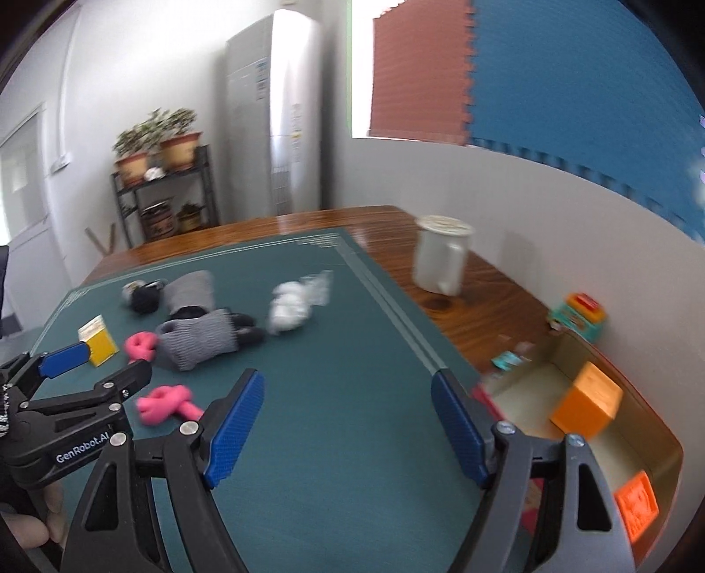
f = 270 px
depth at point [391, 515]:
15.1 centimeters
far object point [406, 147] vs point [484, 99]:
point [406, 147]
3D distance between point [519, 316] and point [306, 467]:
35.1 centimeters
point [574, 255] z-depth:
29.9 centimeters
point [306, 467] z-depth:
18.6 centimeters
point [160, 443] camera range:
6.2 centimeters
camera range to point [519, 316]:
34.7 centimeters
